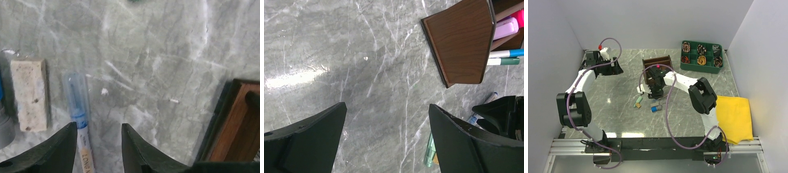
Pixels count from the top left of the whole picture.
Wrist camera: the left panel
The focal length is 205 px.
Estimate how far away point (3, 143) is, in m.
0.140
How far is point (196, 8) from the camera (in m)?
0.132
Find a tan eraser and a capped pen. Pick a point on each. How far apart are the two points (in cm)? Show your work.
Tan eraser: at (29, 100), depth ≈ 14.2 cm
Capped pen: at (83, 155), depth ≈ 16.7 cm
Difference in the image plane ≈ 5.6 cm
Depth difference = 16.7 - 14.2 = 2.5 cm
Distance = √(difference in the image plane² + depth difference²) = √(5.6² + 2.5²) = 6.1 cm
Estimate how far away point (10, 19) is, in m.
0.130
